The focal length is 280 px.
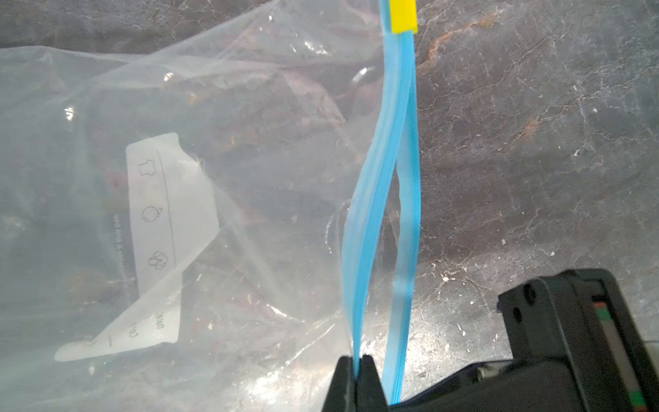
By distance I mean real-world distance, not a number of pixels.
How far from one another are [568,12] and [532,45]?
55mm

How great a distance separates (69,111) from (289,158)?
0.497 ft

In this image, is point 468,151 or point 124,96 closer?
point 124,96

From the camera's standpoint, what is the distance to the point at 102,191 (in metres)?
0.211

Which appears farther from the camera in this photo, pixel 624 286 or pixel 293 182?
pixel 624 286

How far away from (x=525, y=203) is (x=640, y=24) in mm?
229

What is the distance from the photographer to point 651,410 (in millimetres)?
75

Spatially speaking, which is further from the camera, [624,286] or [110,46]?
[624,286]

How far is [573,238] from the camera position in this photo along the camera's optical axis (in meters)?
0.249

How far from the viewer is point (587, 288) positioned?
91 mm

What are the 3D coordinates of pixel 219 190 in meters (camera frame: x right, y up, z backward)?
(-0.081, 0.011, -0.219)

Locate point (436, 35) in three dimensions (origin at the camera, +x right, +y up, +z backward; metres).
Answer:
(0.096, 0.141, -0.245)

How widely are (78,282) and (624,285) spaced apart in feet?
1.530

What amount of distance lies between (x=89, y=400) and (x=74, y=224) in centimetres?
11.3

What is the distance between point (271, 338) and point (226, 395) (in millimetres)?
49

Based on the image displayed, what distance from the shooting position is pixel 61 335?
204 mm

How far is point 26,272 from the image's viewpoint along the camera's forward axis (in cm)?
20.5

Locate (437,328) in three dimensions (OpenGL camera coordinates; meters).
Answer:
(0.093, -0.098, -0.231)

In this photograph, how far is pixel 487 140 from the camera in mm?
245

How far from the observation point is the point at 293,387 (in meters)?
0.217

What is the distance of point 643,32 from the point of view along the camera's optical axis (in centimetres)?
27.0
